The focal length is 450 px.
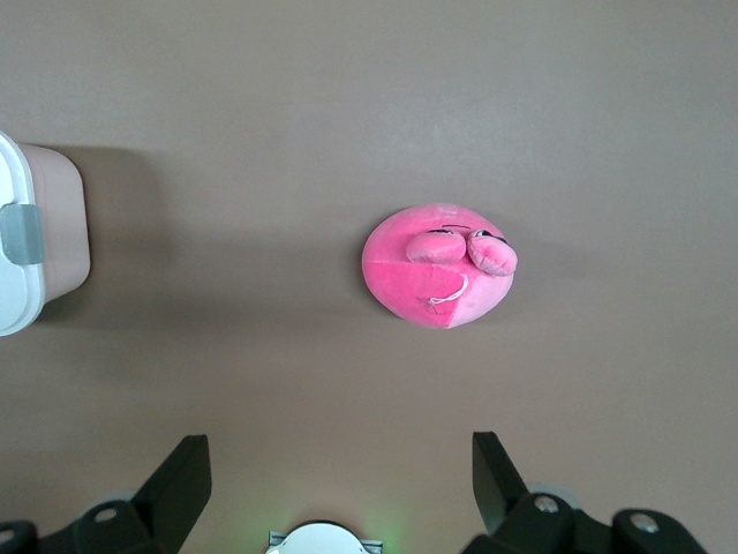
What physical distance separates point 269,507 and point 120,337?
35.6cm

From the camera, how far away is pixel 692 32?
0.56 metres

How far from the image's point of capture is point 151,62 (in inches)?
22.76

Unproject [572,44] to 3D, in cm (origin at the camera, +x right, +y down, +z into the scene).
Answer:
(25.6, -29.9, 56.4)

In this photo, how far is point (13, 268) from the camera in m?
0.47

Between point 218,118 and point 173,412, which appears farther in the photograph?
point 173,412

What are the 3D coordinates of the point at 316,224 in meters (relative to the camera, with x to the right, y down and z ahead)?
(-0.077, -0.075, 0.620)

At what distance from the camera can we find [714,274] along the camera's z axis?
62.4 centimetres

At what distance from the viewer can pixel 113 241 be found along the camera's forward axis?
2.068 feet

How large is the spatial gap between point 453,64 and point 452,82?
0.02 meters

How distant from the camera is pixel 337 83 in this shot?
58.0cm

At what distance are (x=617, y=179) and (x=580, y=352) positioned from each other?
0.25m

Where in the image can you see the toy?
[438,264]

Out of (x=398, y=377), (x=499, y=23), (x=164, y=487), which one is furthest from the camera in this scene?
(x=398, y=377)

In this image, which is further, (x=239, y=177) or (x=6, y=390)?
(x=6, y=390)

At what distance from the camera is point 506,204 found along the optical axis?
61.0 cm

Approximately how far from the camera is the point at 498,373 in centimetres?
66.3

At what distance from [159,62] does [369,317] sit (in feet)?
1.45
